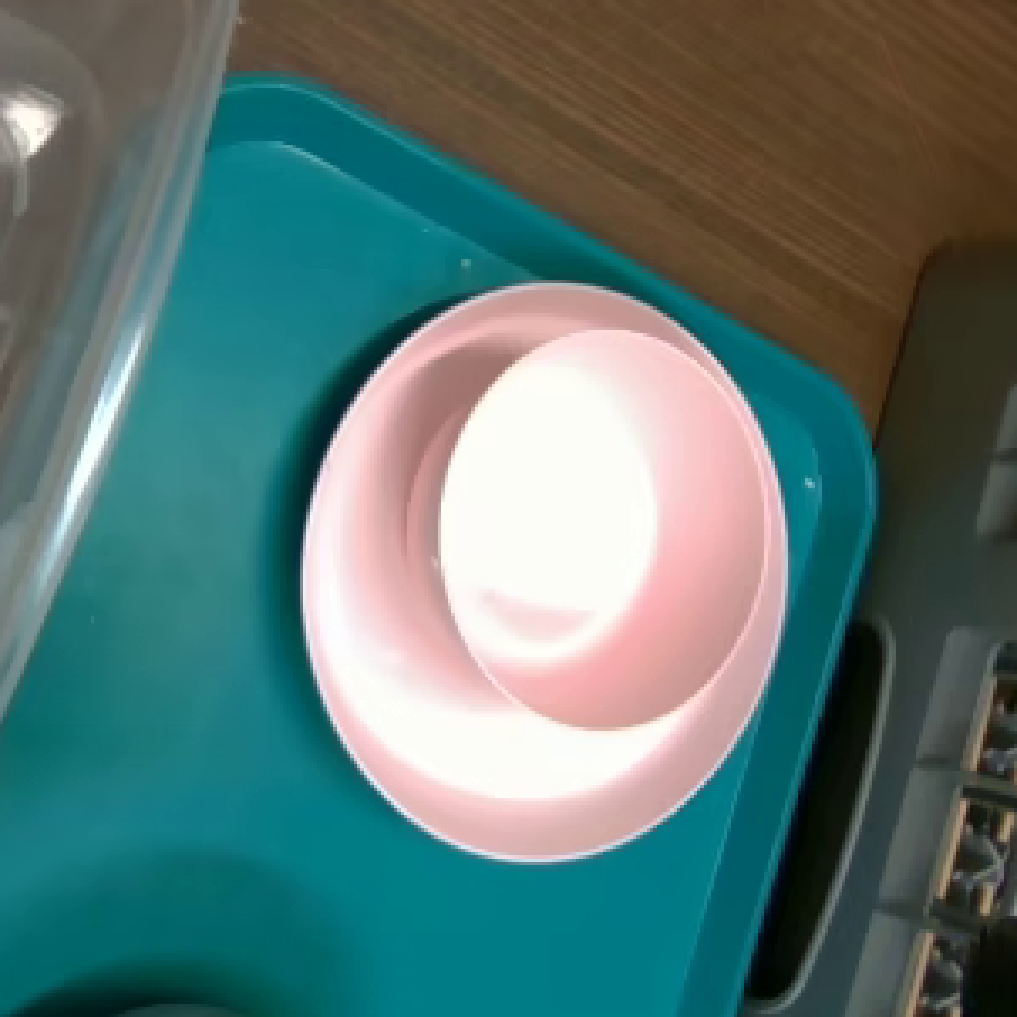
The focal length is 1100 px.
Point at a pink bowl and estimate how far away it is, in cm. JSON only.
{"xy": [611, 489], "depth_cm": 38.0}
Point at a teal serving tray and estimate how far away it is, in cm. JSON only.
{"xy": [166, 857], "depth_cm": 31.9}
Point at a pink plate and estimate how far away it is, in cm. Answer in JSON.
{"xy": [527, 789], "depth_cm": 36.6}
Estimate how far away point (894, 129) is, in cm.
44.5
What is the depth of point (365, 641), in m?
0.332
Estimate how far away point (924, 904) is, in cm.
37.7
